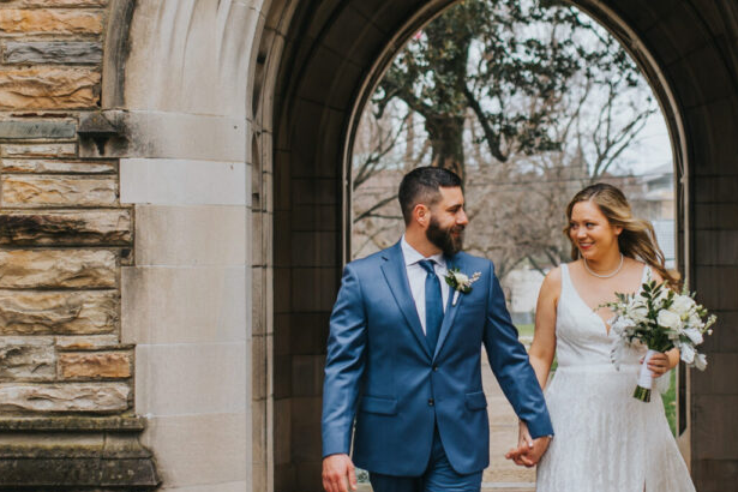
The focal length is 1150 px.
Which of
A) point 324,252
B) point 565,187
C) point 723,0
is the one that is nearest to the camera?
point 723,0

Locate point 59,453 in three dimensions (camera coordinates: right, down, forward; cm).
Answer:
(-114, 77, 445)

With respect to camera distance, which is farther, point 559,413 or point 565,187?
point 565,187

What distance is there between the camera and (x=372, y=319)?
3.87 metres

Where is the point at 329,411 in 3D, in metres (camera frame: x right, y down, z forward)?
(-0.12, 0.54, 3.81)

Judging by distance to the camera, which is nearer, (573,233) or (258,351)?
(573,233)

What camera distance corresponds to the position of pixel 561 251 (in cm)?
2818

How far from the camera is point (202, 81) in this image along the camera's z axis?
454cm

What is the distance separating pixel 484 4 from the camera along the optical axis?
16.0 metres

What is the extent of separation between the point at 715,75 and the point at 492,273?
13.9ft

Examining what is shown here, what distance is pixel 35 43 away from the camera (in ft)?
14.8

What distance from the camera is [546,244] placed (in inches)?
1074

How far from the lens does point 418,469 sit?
3.80 metres

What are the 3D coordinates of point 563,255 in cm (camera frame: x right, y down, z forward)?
(494, 23, 2886)

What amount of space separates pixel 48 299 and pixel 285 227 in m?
3.59

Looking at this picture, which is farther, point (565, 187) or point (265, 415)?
point (565, 187)

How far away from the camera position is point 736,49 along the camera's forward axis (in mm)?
7133

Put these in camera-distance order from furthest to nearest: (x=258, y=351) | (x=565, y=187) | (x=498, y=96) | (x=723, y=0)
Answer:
(x=565, y=187)
(x=498, y=96)
(x=723, y=0)
(x=258, y=351)

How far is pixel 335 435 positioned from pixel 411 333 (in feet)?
1.35

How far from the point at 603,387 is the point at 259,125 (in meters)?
1.92

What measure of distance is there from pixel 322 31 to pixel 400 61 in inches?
338

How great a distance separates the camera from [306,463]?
792 centimetres

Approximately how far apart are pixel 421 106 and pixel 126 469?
12437 mm
